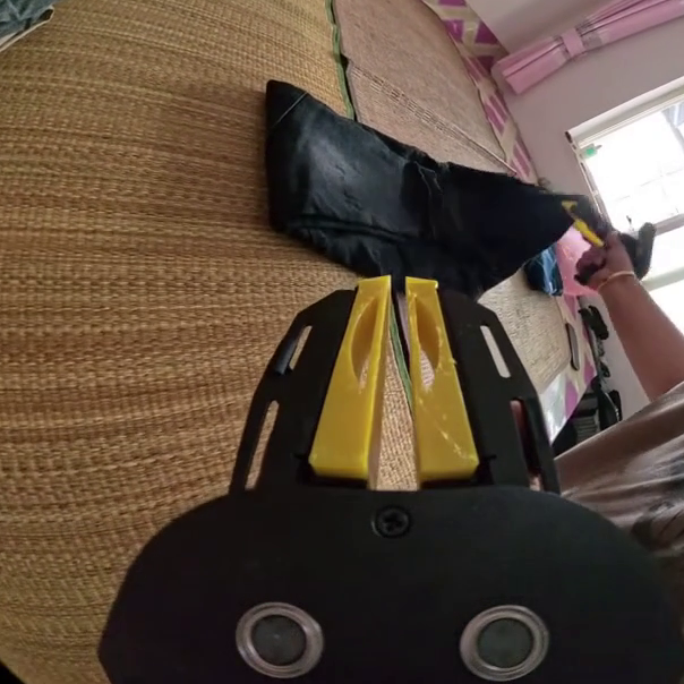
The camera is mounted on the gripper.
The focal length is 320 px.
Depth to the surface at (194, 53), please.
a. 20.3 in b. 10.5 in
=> b. 10.5 in
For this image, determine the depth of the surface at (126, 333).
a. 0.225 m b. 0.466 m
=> a. 0.225 m
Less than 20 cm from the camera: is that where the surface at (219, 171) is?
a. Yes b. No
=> b. No
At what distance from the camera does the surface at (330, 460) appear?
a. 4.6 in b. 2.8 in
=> b. 2.8 in
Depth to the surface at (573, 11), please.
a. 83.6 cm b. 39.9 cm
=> a. 83.6 cm
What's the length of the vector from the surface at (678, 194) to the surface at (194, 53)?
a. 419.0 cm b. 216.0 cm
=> b. 216.0 cm
